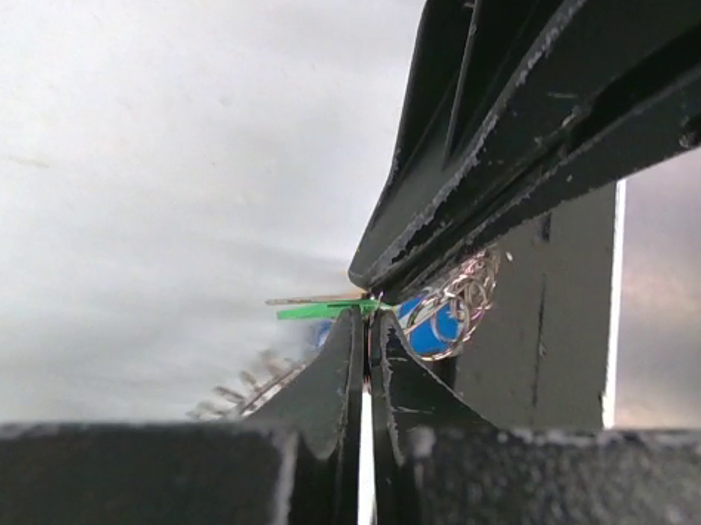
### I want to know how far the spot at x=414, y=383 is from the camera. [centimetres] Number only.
9.6

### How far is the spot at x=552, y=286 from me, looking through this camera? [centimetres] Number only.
40.8

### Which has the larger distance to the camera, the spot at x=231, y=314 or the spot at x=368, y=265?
spot at x=231, y=314

